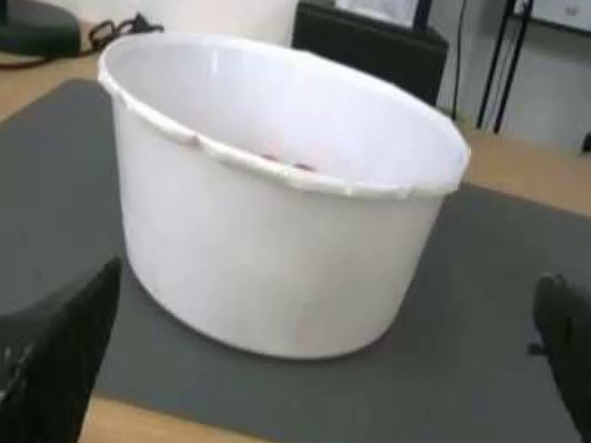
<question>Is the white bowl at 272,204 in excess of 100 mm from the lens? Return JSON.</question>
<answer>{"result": true}</answer>
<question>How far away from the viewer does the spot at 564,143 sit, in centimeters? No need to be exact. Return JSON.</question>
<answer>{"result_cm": 305}</answer>
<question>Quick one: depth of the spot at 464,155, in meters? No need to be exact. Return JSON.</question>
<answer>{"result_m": 0.32}</answer>
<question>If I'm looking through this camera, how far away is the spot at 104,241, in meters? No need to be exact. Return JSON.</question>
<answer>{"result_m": 0.36}</answer>
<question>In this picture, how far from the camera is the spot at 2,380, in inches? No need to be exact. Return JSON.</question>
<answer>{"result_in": 3}</answer>
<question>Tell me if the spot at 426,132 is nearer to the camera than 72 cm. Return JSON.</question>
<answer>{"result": true}</answer>
